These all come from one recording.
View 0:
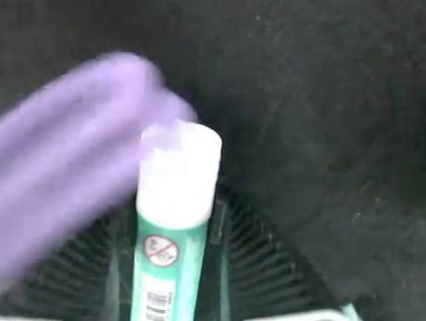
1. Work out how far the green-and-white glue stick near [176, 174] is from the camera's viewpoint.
0.106 m
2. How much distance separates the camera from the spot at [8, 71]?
0.106 m
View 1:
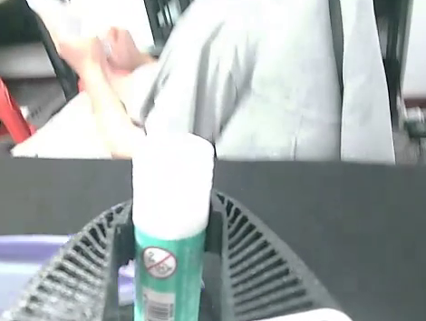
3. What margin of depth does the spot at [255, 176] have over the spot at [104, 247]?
0.368 m
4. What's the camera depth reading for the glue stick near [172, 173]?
0.105 m
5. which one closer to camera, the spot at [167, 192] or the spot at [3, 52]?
the spot at [167, 192]
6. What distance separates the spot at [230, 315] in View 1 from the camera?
0.087 m
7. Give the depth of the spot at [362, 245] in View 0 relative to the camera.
0.130 m
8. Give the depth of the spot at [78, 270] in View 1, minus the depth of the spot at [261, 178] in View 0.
-0.025 m
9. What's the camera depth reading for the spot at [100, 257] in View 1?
0.102 m
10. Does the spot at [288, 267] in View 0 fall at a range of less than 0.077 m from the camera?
nope
